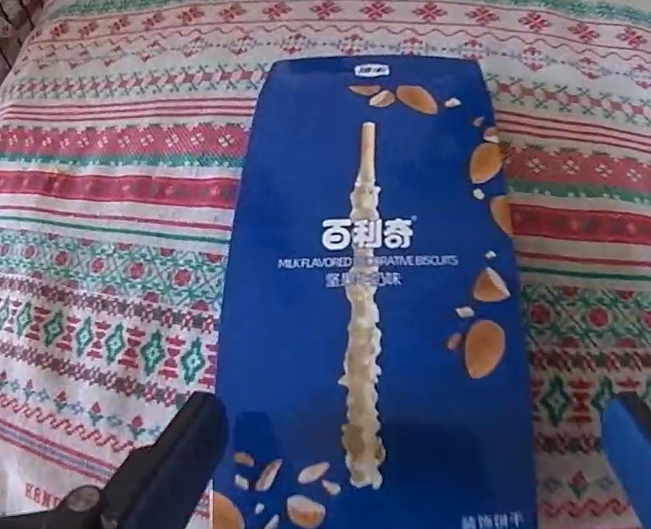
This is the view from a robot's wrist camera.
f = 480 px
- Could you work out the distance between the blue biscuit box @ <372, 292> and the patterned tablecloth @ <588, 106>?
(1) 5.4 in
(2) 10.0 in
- (1) 5.4 in
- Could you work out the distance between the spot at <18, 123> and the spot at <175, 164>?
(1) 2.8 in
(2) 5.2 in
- (2) 5.2 in
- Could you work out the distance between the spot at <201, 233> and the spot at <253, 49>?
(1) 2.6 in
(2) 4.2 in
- (2) 4.2 in
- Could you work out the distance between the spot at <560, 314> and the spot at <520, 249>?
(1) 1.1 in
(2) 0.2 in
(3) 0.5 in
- (1) 1.1 in
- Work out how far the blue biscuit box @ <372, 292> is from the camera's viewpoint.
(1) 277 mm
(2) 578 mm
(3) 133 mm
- (3) 133 mm
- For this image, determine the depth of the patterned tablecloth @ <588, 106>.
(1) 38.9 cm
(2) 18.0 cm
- (2) 18.0 cm
